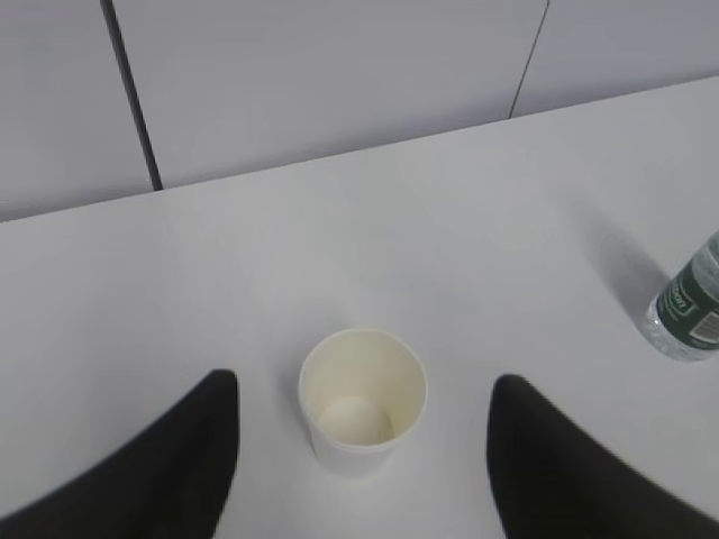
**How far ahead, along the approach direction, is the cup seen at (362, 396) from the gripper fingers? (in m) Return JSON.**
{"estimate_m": 0.227}

